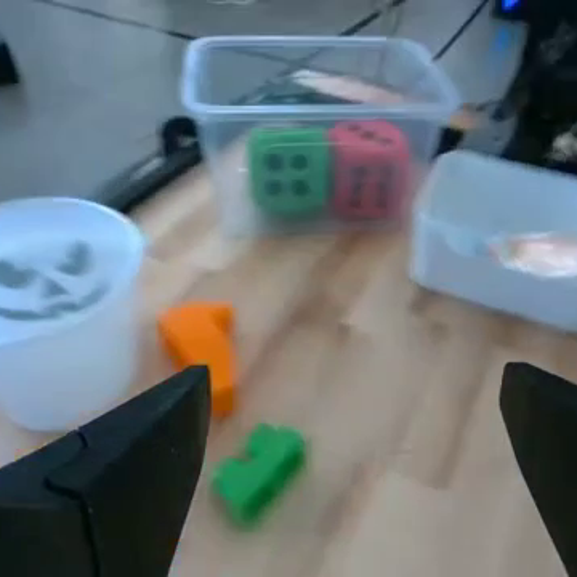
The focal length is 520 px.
Query: If this photo were mirrored top-to-bottom, would the red block seen at (371, 153) appear on the left or right of the green block seen at (254, 475)?
Options: left | right
Result: right
Query: Moving leftward in the image from the green block seen at (254, 475), is the gripper heading toward or away from the red block seen at (371, 153)?
Options: toward | away from
Result: away from
Query: Suppose a depth-based mist overlay is applied to the picture. Which of the green block seen at (254, 475) or the red block seen at (371, 153) would be hidden more by the mist?
Options: the green block | the red block
Result: the red block
